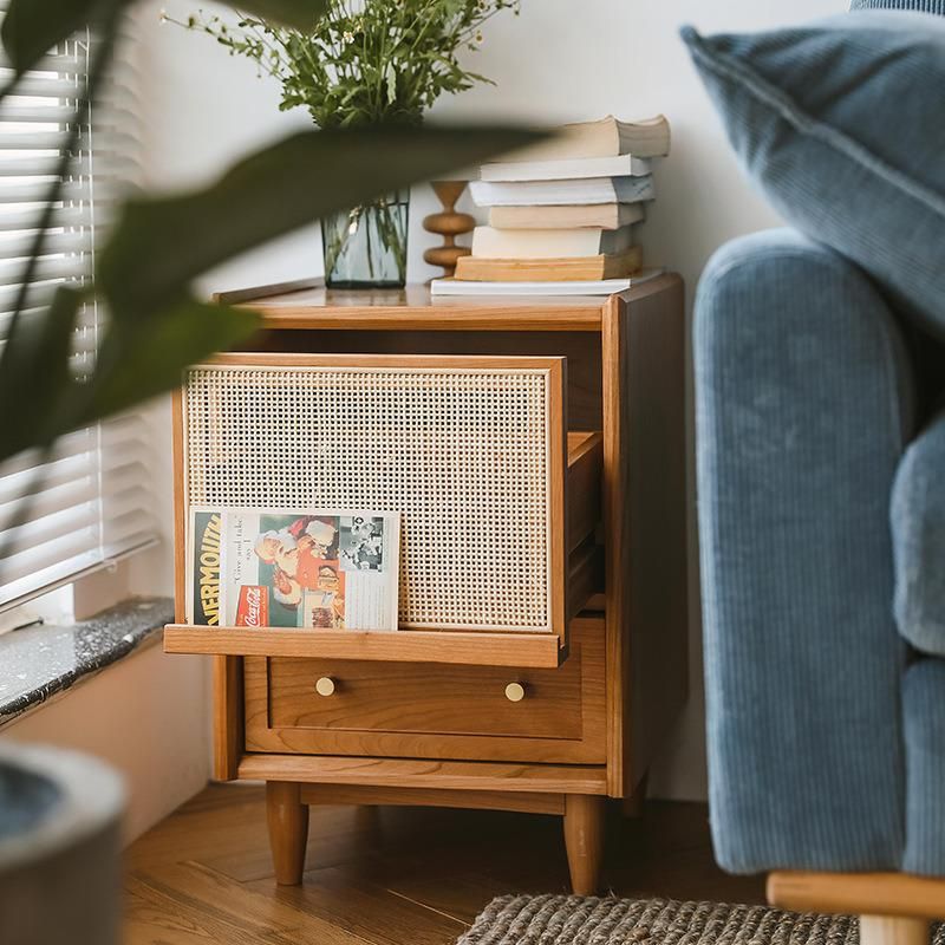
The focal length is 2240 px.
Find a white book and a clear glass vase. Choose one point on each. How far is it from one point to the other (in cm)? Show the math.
White book: at (541, 286), depth ≈ 241.8 cm
Clear glass vase: at (367, 245), depth ≈ 255.4 cm
Gap across the image ≈ 20.3 cm
Depth gap = 255.4 - 241.8 = 13.6 cm
Straight-line distance = √(gap across the image² + depth gap²) = √(20.3² + 13.6²) = 24.4 cm
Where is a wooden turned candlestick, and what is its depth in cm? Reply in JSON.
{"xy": [448, 227], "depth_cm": 267.3}
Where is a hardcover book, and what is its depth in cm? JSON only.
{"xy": [561, 190], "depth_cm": 245.4}
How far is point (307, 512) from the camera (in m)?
2.239
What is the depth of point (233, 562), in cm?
224.8
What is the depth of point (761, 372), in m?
1.821
